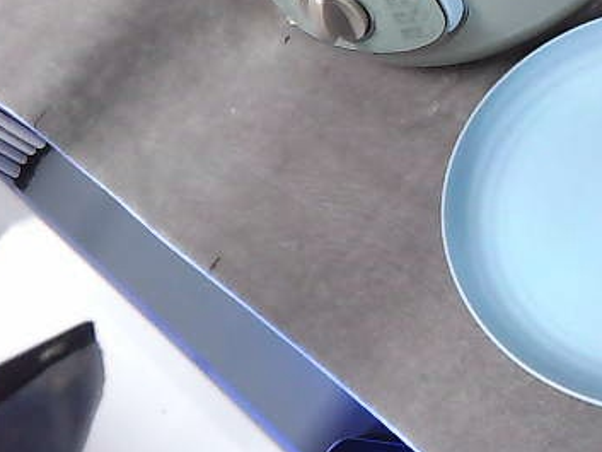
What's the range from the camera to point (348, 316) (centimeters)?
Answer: 41.6 centimeters
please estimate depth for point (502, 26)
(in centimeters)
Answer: 38.1 centimeters
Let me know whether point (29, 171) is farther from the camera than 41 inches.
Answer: yes
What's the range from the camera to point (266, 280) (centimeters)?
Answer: 45.0 centimeters
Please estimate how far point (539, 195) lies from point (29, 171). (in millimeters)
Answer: 1547 millimeters
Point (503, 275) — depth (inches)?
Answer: 14.8 inches
